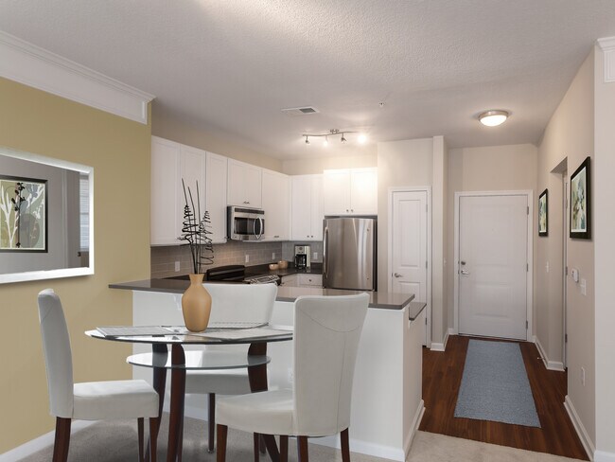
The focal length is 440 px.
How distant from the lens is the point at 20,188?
2.73m

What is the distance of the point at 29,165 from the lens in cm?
278

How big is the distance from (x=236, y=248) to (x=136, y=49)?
3.17m

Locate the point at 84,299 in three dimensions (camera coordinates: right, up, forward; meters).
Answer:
(-1.58, -0.49, 3.12)

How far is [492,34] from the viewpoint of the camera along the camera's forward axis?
8.33 ft

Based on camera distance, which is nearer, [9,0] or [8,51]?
[9,0]

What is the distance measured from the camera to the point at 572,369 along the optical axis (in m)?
3.33

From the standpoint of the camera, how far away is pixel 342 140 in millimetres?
5016

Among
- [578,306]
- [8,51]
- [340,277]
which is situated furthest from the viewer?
[340,277]

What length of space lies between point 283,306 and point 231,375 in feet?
2.03

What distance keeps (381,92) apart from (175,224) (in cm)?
214

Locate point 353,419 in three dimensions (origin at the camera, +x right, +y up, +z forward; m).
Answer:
(0.29, -1.20, 2.80)

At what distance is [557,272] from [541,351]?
3.83 feet

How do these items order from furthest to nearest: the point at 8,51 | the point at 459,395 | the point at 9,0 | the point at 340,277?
the point at 340,277, the point at 459,395, the point at 8,51, the point at 9,0

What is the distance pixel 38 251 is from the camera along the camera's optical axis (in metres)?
2.83

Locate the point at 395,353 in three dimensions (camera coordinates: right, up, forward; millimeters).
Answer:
(534, -748, 2688)

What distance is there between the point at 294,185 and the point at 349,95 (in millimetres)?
2772

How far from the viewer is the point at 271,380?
3.02 m

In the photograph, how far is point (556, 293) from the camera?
14.6 ft

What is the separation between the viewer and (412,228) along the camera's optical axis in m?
5.38

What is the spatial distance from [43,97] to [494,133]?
437cm

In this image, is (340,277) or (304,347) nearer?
(304,347)

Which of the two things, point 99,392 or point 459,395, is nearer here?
point 99,392
